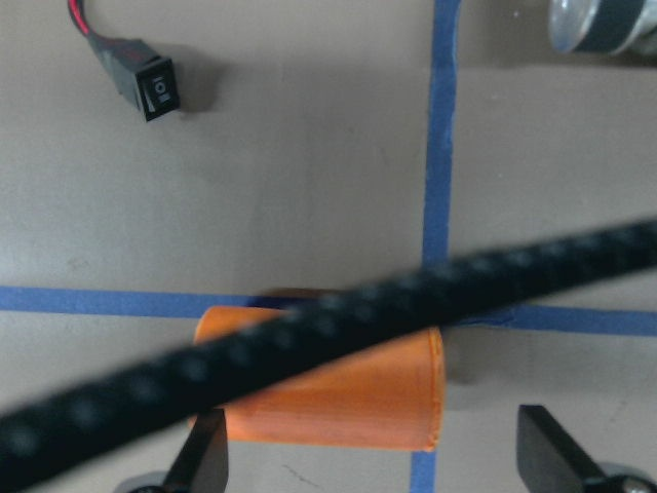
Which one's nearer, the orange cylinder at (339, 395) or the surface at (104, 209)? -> The orange cylinder at (339, 395).
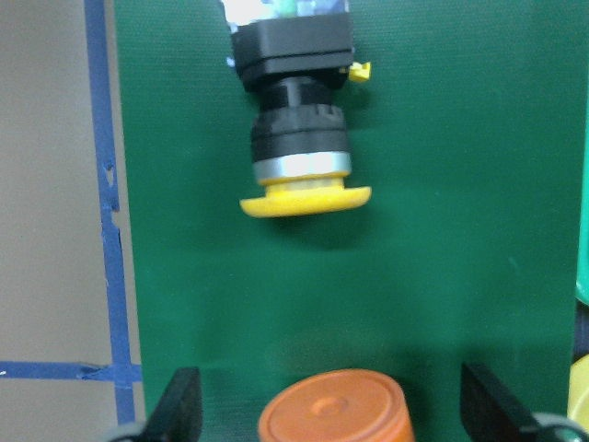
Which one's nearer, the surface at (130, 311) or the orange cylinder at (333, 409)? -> The orange cylinder at (333, 409).
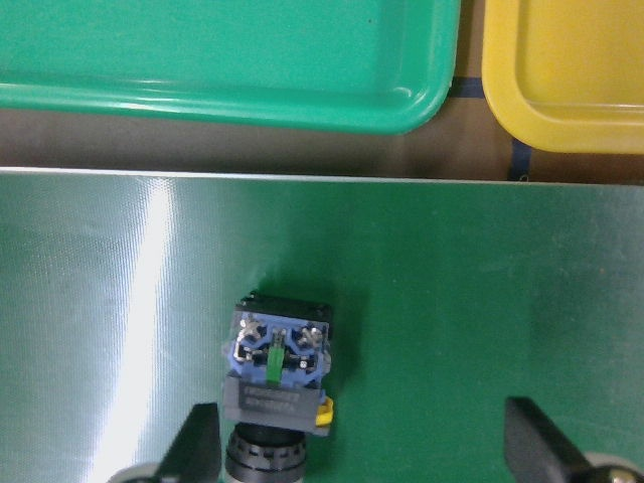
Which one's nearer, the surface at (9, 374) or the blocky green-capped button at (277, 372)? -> The blocky green-capped button at (277, 372).
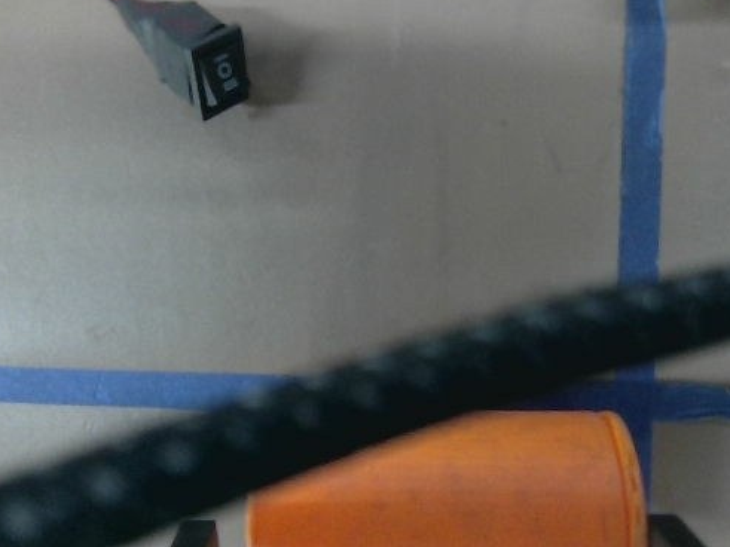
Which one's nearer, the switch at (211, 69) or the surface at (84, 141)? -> The switch at (211, 69).
